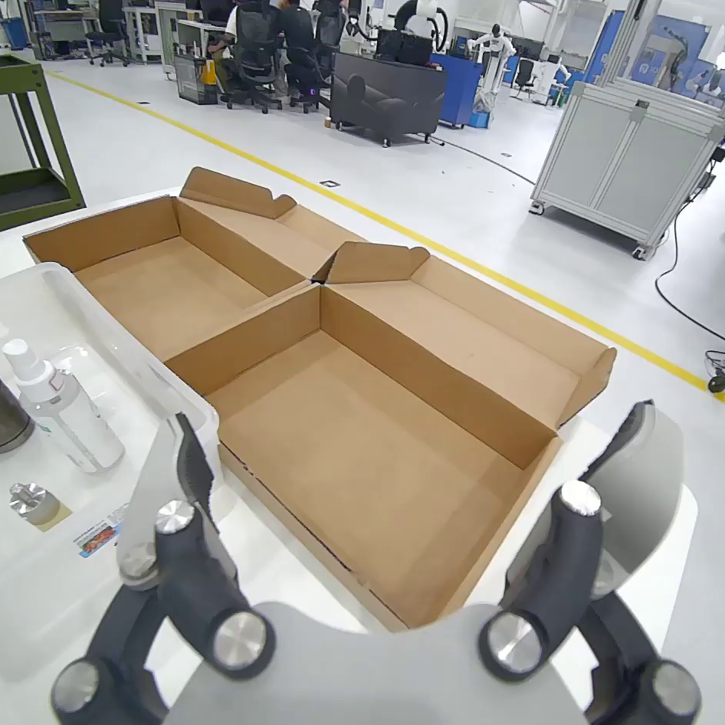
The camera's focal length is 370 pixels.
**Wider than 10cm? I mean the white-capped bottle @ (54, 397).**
Nope.

